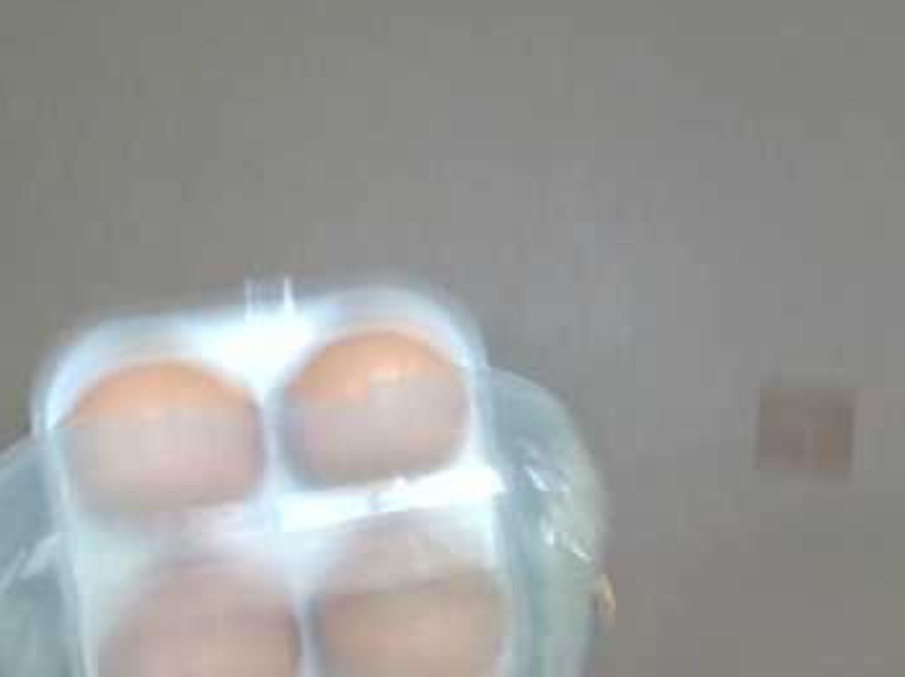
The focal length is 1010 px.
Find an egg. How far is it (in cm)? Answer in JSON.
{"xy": [378, 399], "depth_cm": 21.3}
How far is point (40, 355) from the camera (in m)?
0.246
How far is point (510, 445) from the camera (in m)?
0.250
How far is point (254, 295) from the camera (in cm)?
25.6
